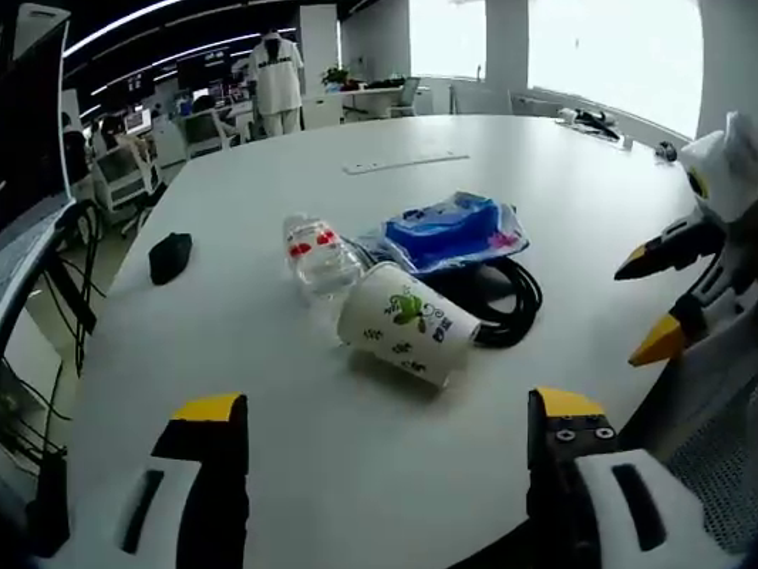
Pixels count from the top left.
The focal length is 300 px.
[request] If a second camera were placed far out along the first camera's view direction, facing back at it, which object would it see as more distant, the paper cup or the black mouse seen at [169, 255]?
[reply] The paper cup.
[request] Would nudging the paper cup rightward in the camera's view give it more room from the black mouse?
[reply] Yes.
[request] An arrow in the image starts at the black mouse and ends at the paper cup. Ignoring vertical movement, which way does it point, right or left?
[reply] Right.
